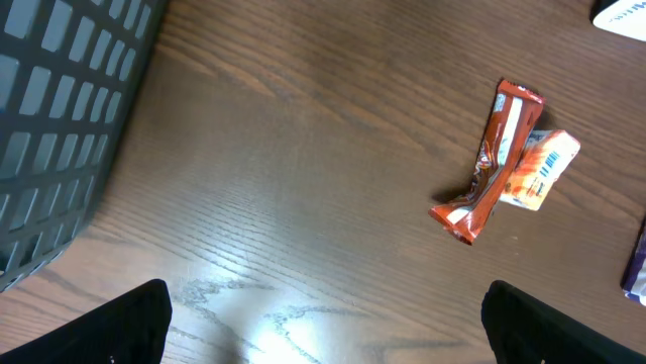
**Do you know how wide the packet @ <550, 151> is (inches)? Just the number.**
1.4

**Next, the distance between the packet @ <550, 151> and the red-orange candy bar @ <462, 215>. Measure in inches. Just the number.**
3.8

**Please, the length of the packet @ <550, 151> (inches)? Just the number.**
3.0

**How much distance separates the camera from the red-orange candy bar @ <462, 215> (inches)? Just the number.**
12.3

